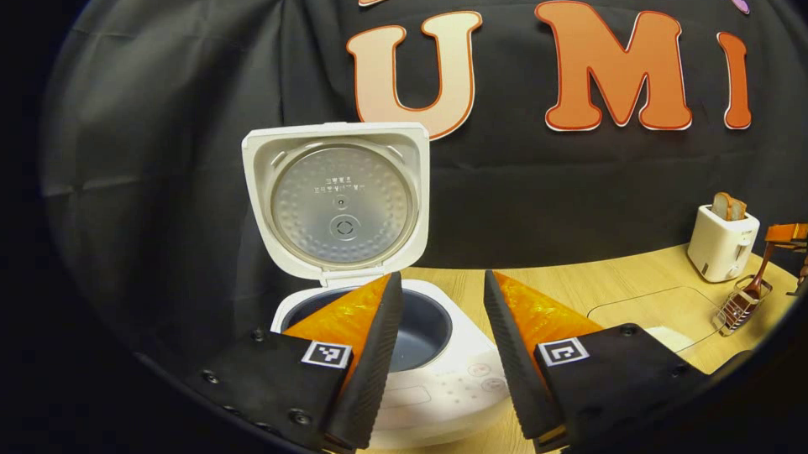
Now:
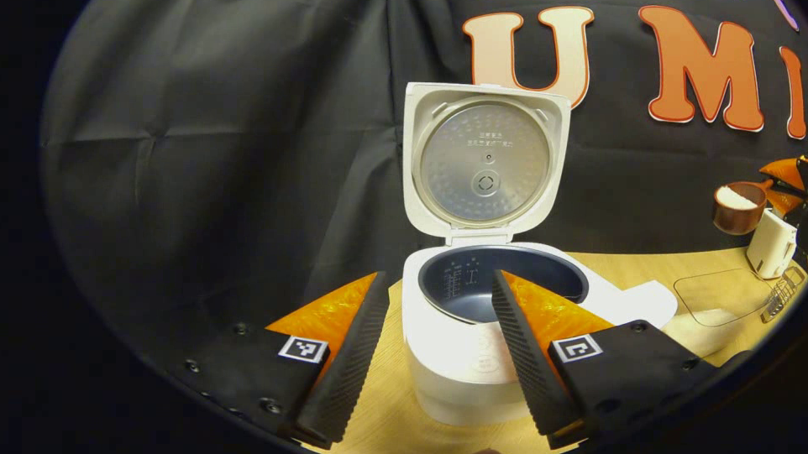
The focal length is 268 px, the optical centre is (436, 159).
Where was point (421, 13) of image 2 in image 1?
[312, 32]
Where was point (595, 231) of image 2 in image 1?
[504, 249]
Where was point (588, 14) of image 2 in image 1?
[475, 19]
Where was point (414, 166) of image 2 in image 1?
[266, 218]
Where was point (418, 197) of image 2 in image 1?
[281, 245]
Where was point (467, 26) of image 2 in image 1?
[350, 44]
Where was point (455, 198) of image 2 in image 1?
[317, 244]
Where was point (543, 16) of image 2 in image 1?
[426, 26]
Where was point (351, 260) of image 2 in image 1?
[267, 292]
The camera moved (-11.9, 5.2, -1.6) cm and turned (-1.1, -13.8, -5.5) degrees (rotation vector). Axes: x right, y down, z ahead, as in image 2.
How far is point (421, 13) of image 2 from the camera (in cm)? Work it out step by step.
In image 1: (312, 32)
Lens distortion: too large to triangulate
Depth ≈ 76.5 cm
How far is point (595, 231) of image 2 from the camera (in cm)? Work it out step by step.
In image 1: (504, 249)
Lens distortion: too large to triangulate
Depth ≈ 56.2 cm
